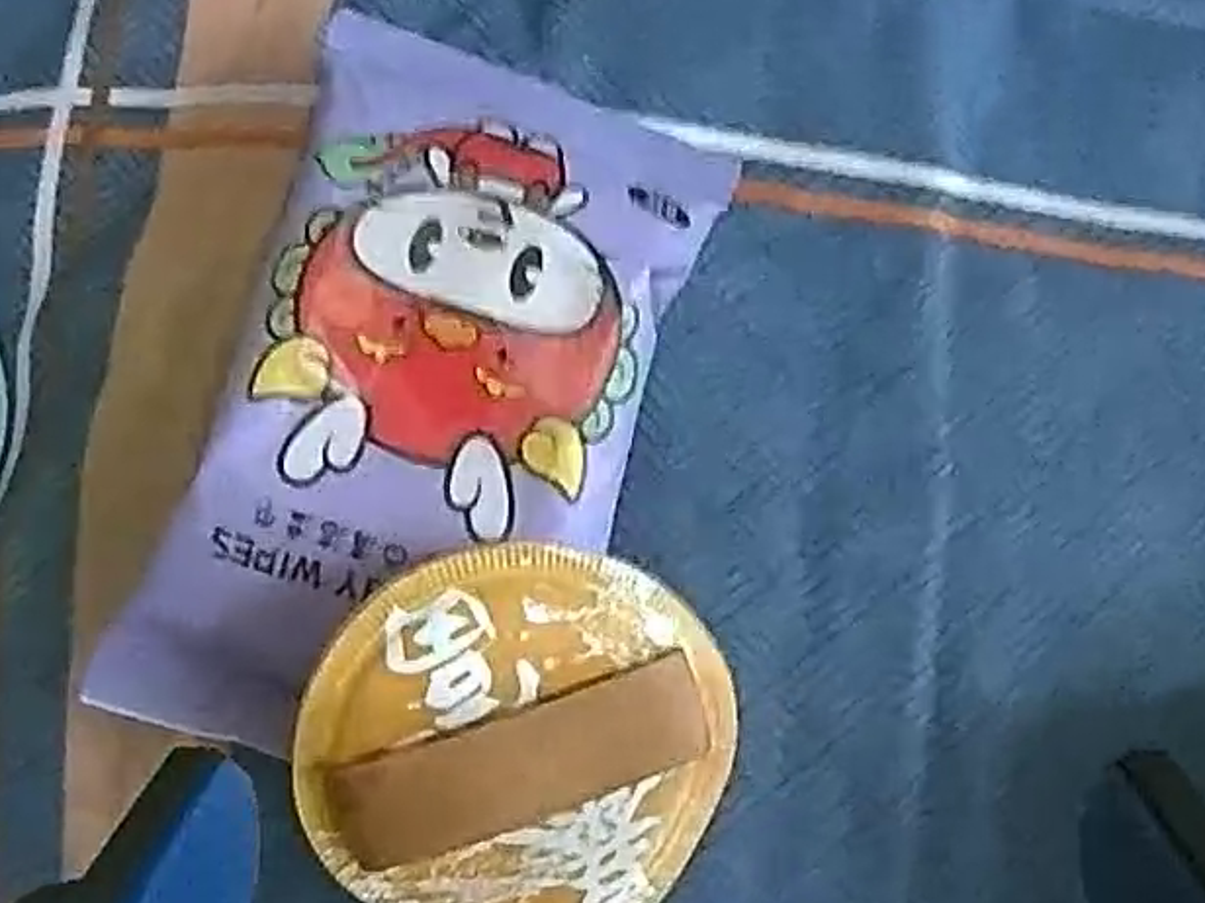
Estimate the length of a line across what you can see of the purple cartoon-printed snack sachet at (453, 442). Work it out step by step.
Physical size ≈ 5.1 cm
Edges: (234, 361), (616, 502)
Apparent size = √((616 − 234)² + (502 − 361)²) = 407 px
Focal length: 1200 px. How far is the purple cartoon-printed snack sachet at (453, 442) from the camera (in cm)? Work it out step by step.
Depth = focal length × physical size ÷ apparent size = 1200 × 5.1 ÷ 407 = 15.0 cm
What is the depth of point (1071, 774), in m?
0.16
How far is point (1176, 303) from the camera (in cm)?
17.4
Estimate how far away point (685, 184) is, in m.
0.17
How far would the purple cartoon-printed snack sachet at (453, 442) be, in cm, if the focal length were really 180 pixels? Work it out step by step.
Depth = focal length × physical size ÷ apparent size = 180 × 5.1 ÷ 407 = 2.3 cm
